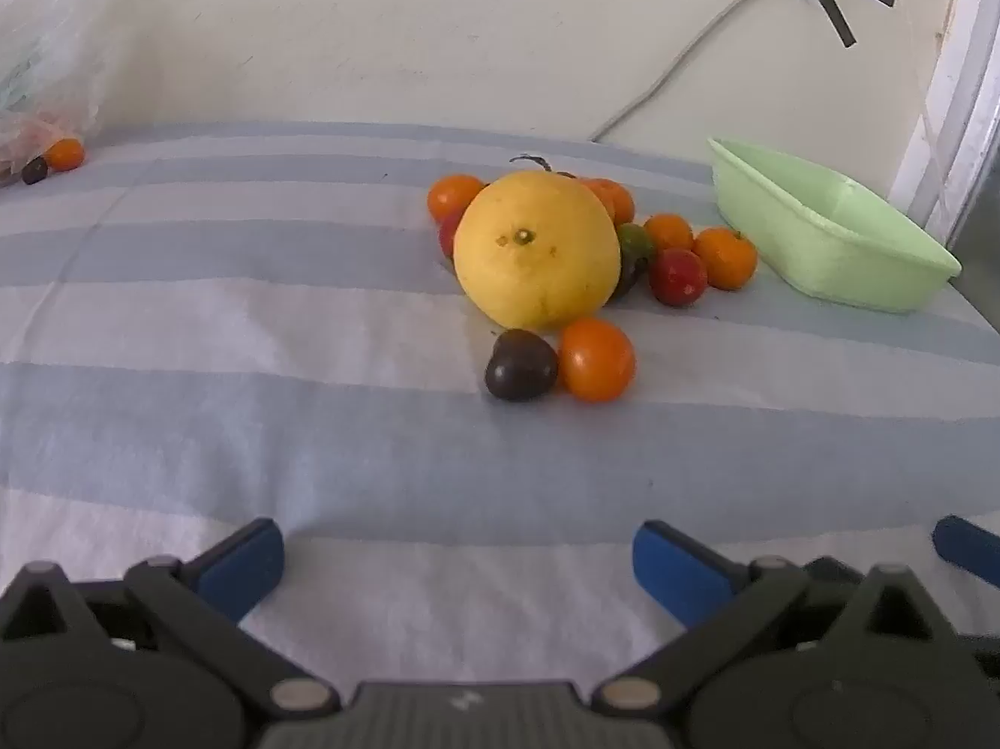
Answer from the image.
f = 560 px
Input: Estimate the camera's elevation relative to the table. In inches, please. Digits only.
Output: 5.7
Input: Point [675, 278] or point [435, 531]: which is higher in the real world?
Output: point [675, 278]
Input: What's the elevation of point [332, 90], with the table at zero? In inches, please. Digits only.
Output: 0.9
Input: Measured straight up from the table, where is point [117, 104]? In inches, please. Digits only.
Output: 1.2
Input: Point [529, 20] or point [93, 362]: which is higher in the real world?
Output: point [529, 20]
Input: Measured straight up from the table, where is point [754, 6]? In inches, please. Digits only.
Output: 6.8
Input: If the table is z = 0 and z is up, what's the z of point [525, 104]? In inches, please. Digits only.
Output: 0.7
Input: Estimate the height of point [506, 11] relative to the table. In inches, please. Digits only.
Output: 4.2
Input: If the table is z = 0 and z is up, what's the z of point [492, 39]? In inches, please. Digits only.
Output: 3.1
